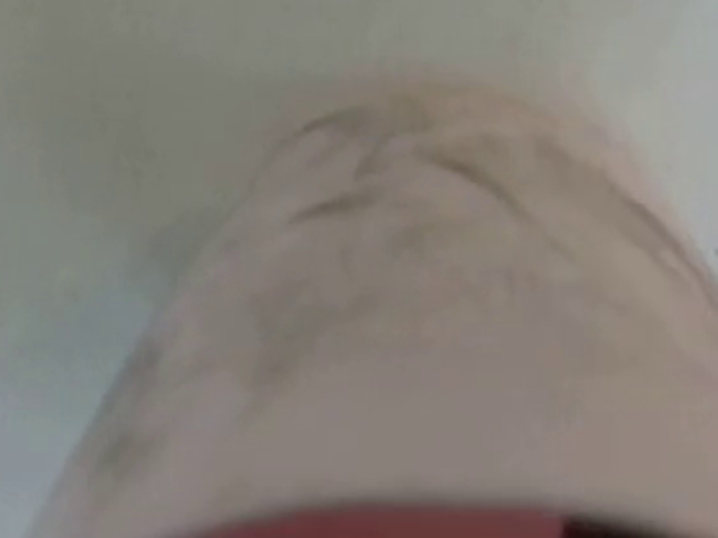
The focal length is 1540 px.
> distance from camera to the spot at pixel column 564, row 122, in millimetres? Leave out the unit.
169
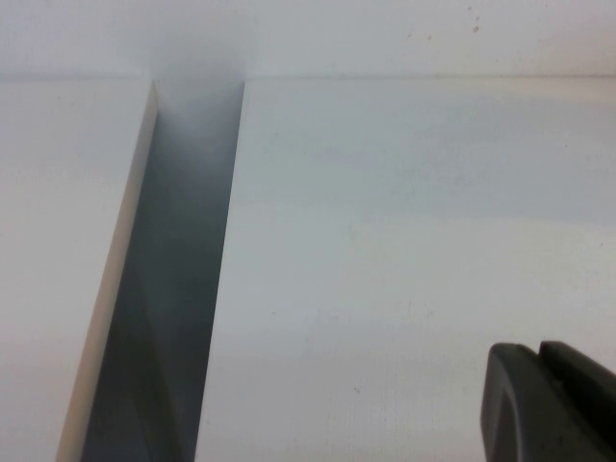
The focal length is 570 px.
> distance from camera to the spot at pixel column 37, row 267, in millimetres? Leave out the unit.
343
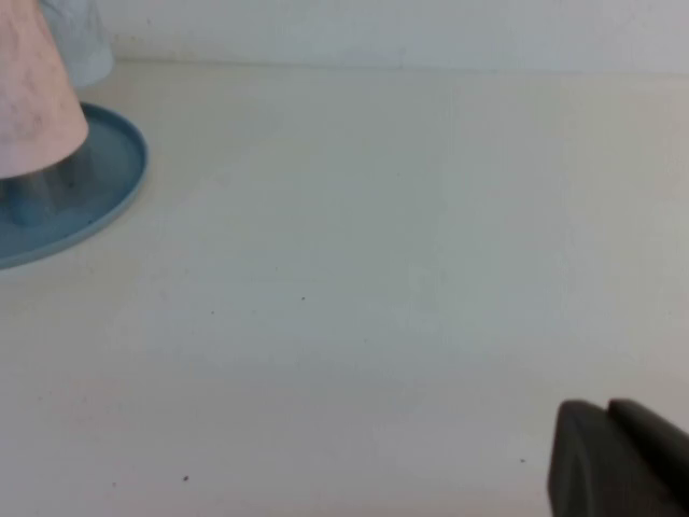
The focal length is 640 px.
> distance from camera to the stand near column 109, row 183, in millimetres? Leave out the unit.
420
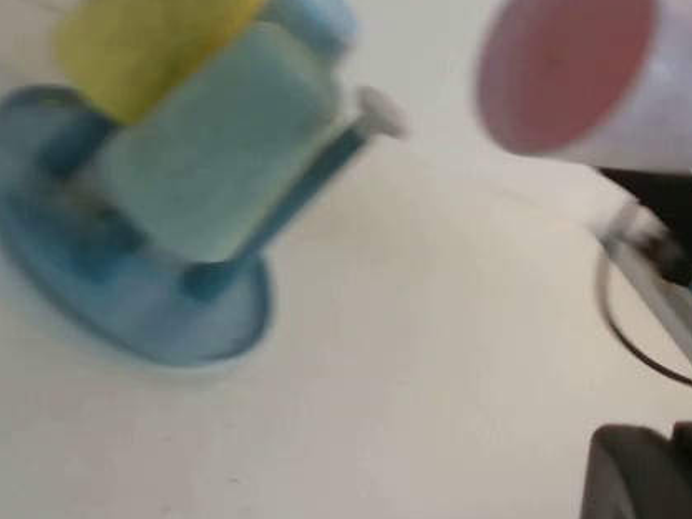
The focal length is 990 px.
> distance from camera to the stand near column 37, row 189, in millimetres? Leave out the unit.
462
